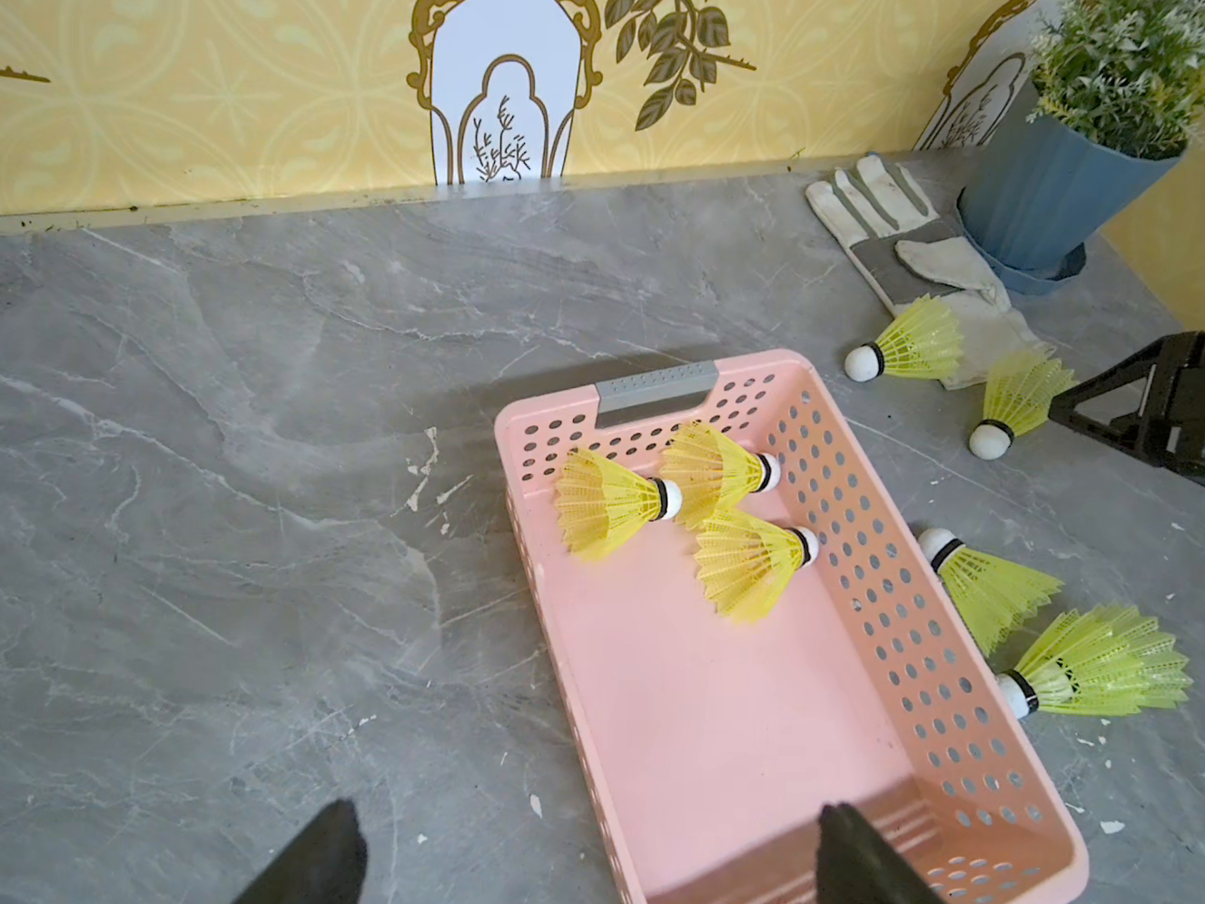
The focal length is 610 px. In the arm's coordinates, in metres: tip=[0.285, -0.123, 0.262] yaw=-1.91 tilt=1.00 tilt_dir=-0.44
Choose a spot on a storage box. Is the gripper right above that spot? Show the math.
Storage box: pixel (930, 625)
Spot straight below the gripper: (498, 857)
Offset right in the image ~ 0.227 m
Offset up in the image ~ 0.105 m
Image right, in the arm's axes = (cos(yaw), sin(yaw)) = (cos(-1.91), sin(-1.91)) = (-0.333, -0.943)
Image up, in the arm's axes = (-sin(yaw), cos(yaw)) = (0.943, -0.333)
Move = offset right * image right + offset up * image up = 0.227 * (-0.333, -0.943) + 0.105 * (0.943, -0.333) = (0.023, -0.249) m
Target = tip + move = (0.285, -0.123) + (0.023, -0.249) = (0.308, -0.372) m
Length of the move = sqrt(0.023**2 + (-0.249)**2) = 0.250 m
Lined up (within 0.02 m)? 0.250 >= 0.02, so no
